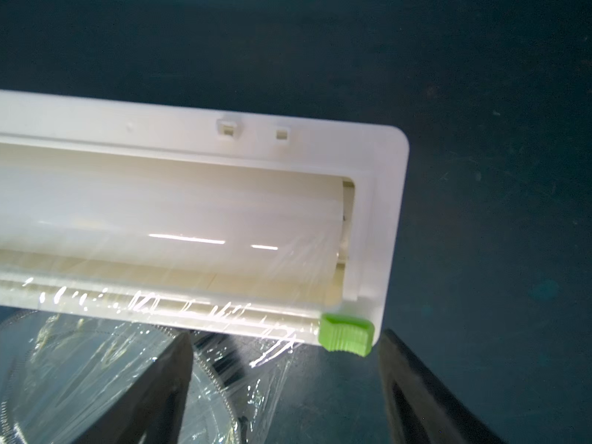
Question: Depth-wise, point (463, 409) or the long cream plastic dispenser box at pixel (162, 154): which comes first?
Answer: Point (463, 409).

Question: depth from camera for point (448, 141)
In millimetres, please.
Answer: 177 mm.

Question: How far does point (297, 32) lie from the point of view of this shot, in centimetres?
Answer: 16.0 cm.

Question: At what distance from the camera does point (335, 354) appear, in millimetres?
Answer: 204 mm.

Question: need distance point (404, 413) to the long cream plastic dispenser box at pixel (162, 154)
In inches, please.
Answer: 4.9 in.

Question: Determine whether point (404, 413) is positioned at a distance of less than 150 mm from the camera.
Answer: Yes.

